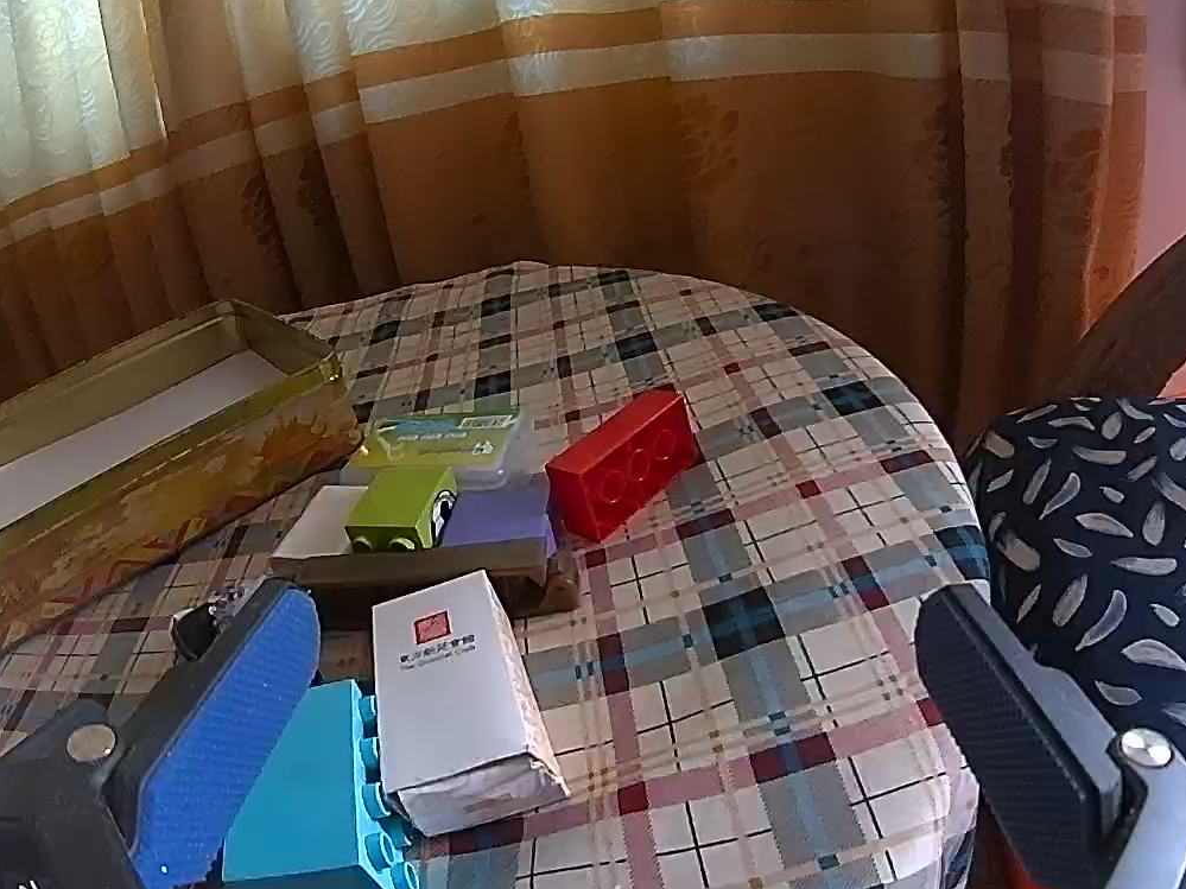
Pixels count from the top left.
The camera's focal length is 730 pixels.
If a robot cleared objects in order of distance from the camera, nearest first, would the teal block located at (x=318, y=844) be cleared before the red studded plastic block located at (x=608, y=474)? yes
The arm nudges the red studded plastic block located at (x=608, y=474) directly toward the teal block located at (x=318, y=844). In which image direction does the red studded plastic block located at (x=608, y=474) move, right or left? left
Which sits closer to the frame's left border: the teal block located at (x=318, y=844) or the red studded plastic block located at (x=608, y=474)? the teal block
